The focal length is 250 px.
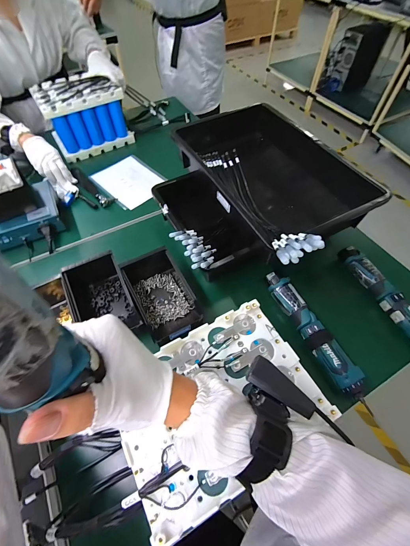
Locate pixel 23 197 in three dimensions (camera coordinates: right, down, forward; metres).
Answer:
(-0.453, -0.188, 0.629)

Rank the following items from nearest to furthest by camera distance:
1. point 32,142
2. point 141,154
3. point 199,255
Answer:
point 199,255
point 32,142
point 141,154

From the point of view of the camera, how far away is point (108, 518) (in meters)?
0.257

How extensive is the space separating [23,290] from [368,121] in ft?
8.905

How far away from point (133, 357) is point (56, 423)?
0.226 ft

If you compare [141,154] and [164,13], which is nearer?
[141,154]

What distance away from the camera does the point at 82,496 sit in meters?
0.376

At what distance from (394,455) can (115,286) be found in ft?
4.169

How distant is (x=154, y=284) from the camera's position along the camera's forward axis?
1.828 feet

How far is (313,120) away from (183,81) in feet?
5.544

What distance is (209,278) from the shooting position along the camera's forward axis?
57.2cm

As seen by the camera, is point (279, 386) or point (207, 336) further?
point (207, 336)

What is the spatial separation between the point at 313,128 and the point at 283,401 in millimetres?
2710

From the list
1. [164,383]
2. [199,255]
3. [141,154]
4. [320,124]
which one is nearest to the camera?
[164,383]

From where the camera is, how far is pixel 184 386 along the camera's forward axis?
22.7 centimetres

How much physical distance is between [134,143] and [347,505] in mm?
975

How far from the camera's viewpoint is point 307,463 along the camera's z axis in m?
0.211

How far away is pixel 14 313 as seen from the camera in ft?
0.286

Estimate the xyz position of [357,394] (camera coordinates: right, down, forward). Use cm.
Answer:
(25.4, 20.5, 42.2)

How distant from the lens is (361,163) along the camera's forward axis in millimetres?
2262

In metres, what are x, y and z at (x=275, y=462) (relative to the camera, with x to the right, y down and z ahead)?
(0.059, 0.160, 0.210)

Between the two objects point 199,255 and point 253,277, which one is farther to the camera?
point 253,277

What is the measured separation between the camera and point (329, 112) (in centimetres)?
229.0
